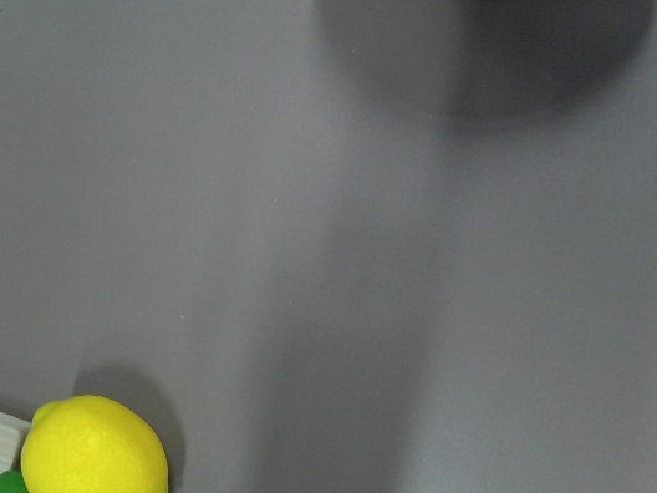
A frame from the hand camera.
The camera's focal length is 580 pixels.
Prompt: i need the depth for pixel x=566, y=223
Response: 33.4 cm

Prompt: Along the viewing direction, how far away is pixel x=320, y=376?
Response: 35.1 cm

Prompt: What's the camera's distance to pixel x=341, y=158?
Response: 36.1 cm

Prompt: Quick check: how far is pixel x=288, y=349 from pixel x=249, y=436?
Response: 5.8 cm

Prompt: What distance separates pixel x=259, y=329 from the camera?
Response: 36.1 cm

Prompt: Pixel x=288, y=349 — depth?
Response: 35.7 cm

